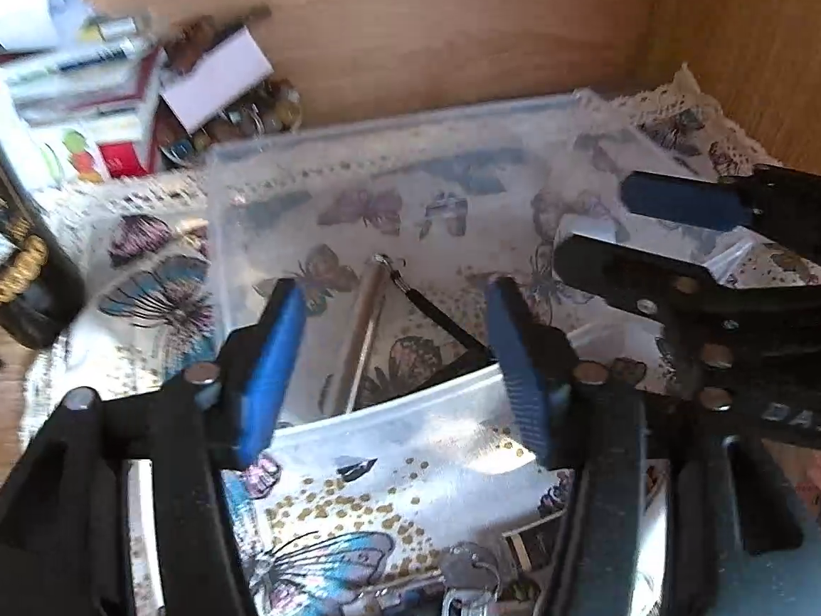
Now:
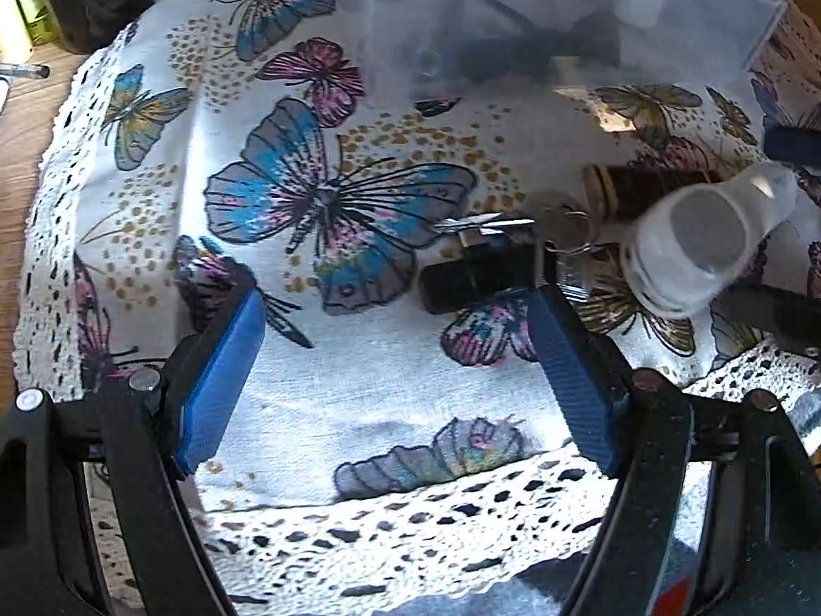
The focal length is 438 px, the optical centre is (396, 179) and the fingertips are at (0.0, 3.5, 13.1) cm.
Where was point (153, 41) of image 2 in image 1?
[88, 367]
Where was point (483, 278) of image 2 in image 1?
out of view
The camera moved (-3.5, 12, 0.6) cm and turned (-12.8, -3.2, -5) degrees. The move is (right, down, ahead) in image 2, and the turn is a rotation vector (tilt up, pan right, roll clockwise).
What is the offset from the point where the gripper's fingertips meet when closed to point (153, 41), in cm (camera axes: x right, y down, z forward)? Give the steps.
In image 1: (88, 367)
Lens distortion: too large to triangulate
Estimated depth ≈ 19.9 cm
Right of the camera ≈ -13.0 cm
Down from the camera ≈ -7.3 cm
From the fingertips = (right, down, depth) - fingertips = (-13.0, -7.3, 19.9) - (0.0, 3.5, 13.1) = (-13.0, -10.8, 6.8) cm
Is that point where the fingertips would close? no
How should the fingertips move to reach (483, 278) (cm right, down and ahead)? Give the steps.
In image 1: out of view, so can't triangulate
Estimated depth ≈ 13.7 cm
Right of the camera = (x - centre x) × depth / focal length = (483 - 396) × 13.7 / 438 = 2.7 cm
Down from the camera = (y - centre y) × depth / focal length = (278 - 179) × 13.7 / 438 = 3.1 cm
From the fingertips = (right, down, depth) - fingertips = (2.7, 3.1, 13.7) - (0.0, 3.5, 13.1) = (2.7, -0.4, 0.6) cm
Is that point where the fingertips would close? maybe
